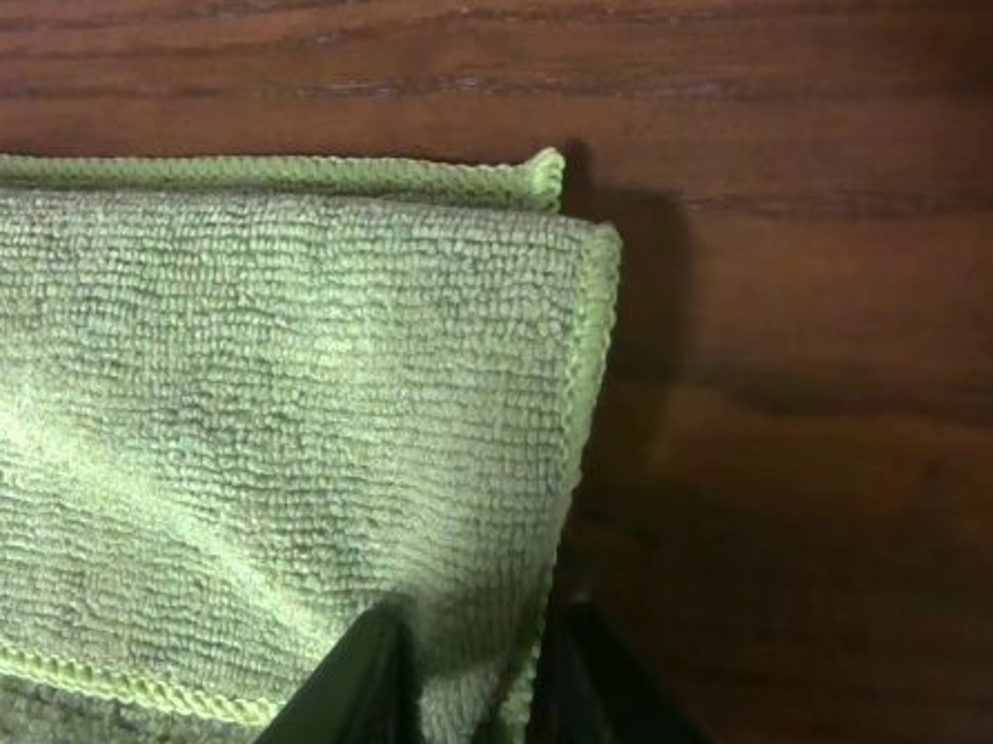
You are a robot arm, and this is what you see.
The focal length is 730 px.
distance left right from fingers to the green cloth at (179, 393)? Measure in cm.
left: 4.2 centimetres
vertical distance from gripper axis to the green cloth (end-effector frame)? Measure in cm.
up: 2.8 centimetres
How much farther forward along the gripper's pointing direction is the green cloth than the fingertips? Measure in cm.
2.5 centimetres
